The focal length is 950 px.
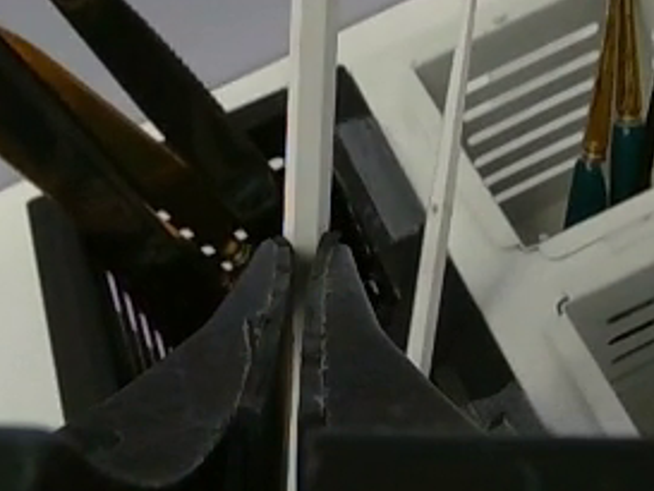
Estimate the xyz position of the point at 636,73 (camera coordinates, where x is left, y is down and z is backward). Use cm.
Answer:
(-9.5, -5.3, -28.5)

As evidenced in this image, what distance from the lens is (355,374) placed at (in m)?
0.095

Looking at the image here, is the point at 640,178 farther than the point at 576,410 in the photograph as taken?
Yes

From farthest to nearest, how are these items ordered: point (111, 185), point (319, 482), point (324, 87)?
point (111, 185), point (324, 87), point (319, 482)

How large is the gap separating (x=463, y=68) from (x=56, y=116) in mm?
114

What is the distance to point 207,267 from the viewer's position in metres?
0.291

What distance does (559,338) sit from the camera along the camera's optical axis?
0.731ft

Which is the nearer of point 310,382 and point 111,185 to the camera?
point 310,382

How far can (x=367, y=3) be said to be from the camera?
47.3cm

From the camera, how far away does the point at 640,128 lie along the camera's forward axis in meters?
0.287

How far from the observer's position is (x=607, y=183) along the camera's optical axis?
295mm

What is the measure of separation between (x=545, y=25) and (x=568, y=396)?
0.400 feet

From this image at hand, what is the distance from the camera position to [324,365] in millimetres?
98

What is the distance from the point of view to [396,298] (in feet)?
0.788

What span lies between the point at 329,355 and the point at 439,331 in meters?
0.134

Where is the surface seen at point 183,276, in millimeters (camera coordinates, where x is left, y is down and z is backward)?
(43, 9, -289)

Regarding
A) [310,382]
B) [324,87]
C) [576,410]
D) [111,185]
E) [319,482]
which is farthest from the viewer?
[111,185]

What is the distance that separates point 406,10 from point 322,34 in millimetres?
353

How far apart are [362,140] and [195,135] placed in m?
0.050

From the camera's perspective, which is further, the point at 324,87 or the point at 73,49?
the point at 73,49

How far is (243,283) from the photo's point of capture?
0.130 metres

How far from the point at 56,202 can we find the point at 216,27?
0.194 m

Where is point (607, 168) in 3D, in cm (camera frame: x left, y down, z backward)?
(-8.9, -2.4, -29.7)
